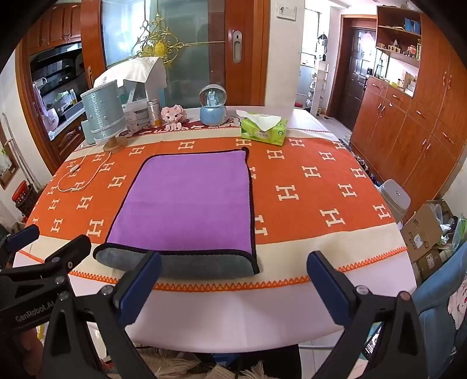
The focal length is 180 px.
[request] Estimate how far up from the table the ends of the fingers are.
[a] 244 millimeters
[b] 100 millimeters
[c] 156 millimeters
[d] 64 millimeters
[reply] c
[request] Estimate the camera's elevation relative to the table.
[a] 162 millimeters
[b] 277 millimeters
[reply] b
